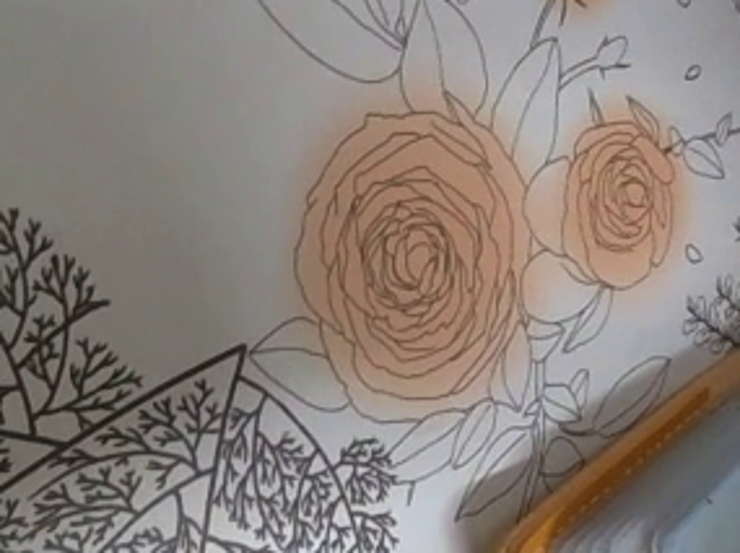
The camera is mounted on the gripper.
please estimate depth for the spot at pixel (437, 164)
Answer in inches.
5.4in.
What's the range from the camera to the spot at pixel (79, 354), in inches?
It's about 4.2in away.
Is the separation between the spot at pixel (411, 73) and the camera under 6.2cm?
no
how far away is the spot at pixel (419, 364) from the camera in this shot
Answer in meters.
Looks like 0.135m.
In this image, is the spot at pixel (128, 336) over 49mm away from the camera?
yes
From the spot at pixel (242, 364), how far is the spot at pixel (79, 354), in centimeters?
Approximately 2.0cm.
